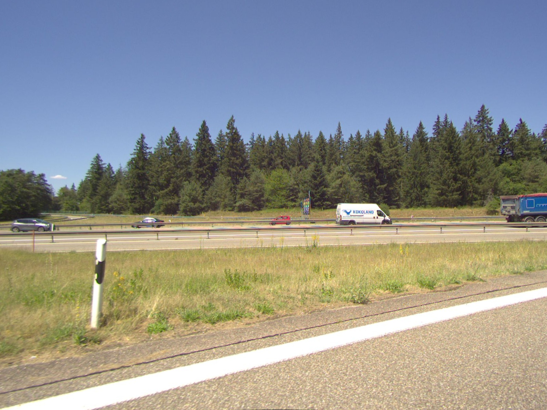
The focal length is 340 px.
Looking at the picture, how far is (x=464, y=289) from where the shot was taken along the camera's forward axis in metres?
6.09

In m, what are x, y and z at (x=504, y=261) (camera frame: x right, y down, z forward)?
(6.55, 1.54, 9.39)

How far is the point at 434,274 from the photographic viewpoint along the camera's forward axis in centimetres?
723

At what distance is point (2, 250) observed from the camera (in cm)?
1444

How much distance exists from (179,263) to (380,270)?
5.38 m

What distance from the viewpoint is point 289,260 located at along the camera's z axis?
941 cm

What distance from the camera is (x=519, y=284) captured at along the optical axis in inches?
255

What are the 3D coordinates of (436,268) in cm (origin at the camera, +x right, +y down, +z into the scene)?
(386, 145, 789)

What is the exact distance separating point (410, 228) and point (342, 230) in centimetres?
700

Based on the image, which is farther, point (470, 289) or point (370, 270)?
point (370, 270)

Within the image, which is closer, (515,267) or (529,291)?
(529,291)

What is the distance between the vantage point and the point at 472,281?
22.6 feet

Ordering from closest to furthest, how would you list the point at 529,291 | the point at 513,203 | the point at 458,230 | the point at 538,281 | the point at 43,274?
the point at 529,291, the point at 538,281, the point at 43,274, the point at 458,230, the point at 513,203

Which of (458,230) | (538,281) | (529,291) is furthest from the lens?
(458,230)

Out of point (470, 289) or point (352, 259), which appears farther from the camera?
point (352, 259)

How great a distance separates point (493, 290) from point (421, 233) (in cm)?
2175

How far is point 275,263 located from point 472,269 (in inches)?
182

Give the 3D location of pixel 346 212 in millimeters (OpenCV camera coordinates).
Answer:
(8342, 803, 38295)

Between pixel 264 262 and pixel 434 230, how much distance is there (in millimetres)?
25783

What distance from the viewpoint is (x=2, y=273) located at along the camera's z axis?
800 centimetres

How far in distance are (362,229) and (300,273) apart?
2700 centimetres

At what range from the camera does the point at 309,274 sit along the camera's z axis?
716cm

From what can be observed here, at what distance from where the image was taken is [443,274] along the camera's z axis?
7.36m
